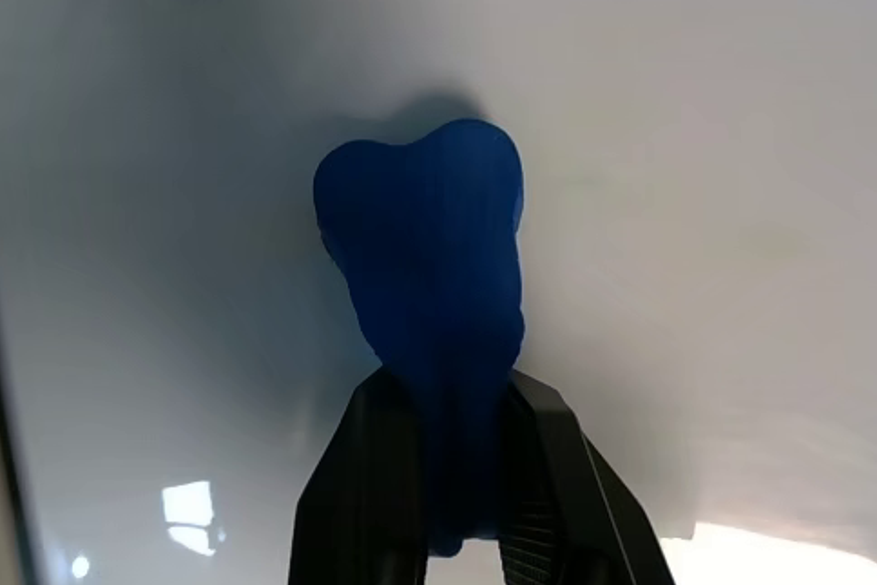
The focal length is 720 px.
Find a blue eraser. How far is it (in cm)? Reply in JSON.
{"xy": [423, 256], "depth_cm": 12.8}
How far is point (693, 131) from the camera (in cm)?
14.4
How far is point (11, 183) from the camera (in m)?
0.143
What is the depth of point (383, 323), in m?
0.126
